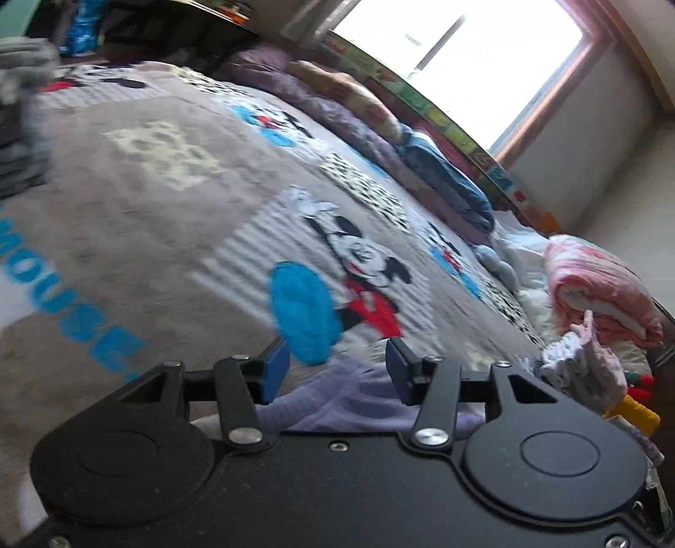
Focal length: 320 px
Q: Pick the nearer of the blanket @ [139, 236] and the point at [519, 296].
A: The blanket @ [139, 236]
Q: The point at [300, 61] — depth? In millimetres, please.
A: 1150 millimetres
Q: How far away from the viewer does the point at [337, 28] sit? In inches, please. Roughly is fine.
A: 52 inches
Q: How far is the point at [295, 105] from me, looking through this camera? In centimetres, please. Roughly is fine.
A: 108 centimetres
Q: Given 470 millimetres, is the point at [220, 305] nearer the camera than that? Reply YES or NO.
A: YES
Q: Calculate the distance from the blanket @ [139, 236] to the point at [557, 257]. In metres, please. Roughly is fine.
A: 1.34 metres
